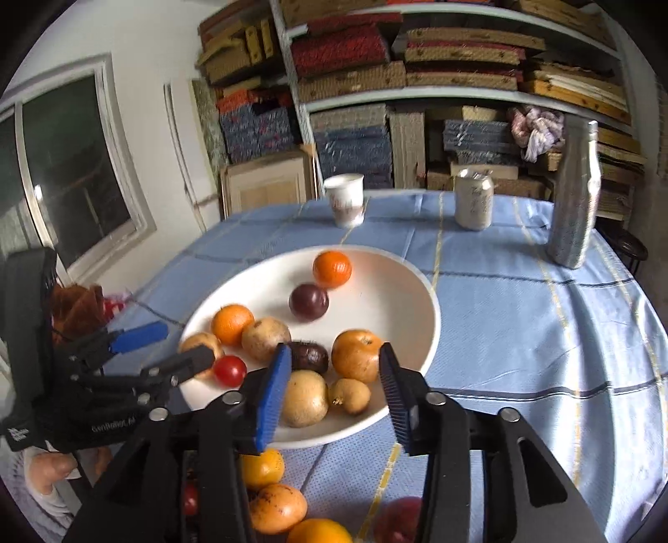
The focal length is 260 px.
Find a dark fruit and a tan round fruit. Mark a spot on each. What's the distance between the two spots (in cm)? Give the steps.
Dark fruit: at (309, 300), depth ≈ 24.9 cm
Tan round fruit: at (355, 349), depth ≈ 18.0 cm
Gap in the image plane ≈ 5.1 cm
Depth gap = 24.9 - 18.0 = 6.9 cm
Total distance = √(gap in the image plane² + depth gap²) = √(5.1² + 6.9²) = 8.6 cm
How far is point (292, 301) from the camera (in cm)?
25.6
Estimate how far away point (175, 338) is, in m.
0.29
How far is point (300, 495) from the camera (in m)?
0.12
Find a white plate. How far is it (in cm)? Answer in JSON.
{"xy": [388, 298], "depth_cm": 26.9}
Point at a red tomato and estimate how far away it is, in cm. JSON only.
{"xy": [230, 370], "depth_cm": 19.9}
